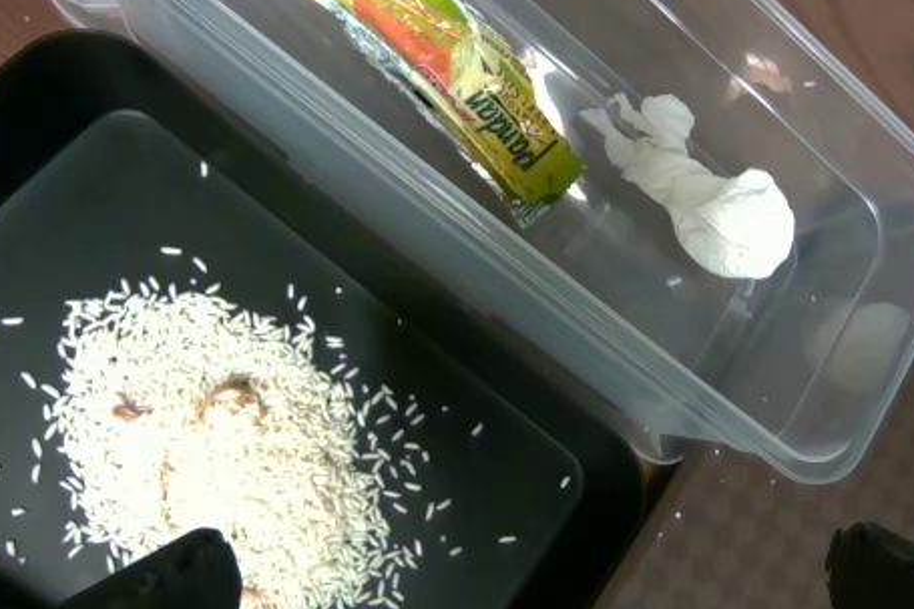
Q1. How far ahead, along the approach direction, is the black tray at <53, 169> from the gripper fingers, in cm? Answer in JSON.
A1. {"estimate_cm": 18}

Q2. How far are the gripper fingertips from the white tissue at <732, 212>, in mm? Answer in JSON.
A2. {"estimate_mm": 217}

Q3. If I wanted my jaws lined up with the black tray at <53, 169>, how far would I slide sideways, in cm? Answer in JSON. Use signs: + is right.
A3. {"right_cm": -18}

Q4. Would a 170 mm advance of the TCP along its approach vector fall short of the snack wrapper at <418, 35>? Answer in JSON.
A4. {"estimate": true}

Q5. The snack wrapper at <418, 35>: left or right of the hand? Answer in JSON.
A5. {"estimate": "left"}

